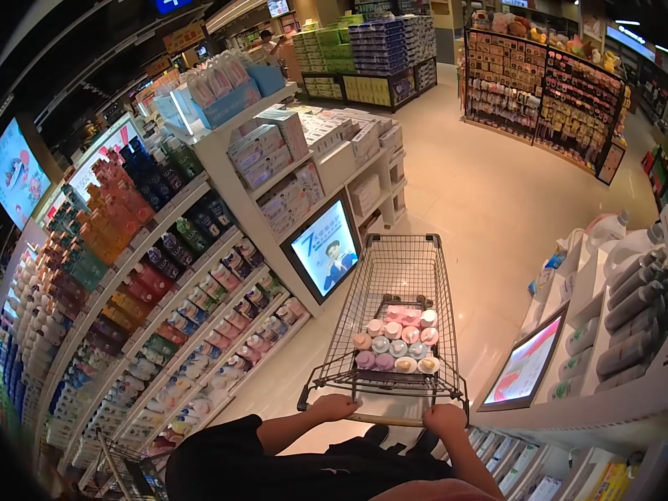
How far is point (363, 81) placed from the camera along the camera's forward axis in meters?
3.974

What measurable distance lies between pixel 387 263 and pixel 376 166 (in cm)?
67.6

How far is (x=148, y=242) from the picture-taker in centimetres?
80.2

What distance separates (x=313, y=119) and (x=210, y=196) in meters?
0.798

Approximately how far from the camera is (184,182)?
84.8cm

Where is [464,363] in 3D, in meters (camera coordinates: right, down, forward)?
(0.915, 0.827, 1.546)

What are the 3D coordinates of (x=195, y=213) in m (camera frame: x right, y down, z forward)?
(-0.606, -0.153, 1.002)

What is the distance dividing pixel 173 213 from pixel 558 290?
6.722 feet

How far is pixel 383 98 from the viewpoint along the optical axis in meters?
3.892

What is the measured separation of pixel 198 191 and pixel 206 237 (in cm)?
24.2

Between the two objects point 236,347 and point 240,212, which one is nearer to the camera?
point 240,212

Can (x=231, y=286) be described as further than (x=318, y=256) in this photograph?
No

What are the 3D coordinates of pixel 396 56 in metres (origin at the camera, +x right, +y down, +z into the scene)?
(0.956, -3.122, 3.182)

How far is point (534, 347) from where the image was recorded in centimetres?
93.7

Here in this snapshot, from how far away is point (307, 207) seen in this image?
1.325m

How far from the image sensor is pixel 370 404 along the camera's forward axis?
1.617m

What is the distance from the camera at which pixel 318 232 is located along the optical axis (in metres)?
1.505

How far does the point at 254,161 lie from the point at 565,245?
6.047 ft

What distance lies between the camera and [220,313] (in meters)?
1.325

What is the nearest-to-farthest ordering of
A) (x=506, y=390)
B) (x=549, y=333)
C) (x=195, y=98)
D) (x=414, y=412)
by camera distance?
(x=195, y=98) → (x=549, y=333) → (x=506, y=390) → (x=414, y=412)

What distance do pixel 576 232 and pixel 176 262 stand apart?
2275 mm

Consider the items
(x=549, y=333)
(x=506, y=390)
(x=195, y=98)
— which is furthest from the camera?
(x=506, y=390)
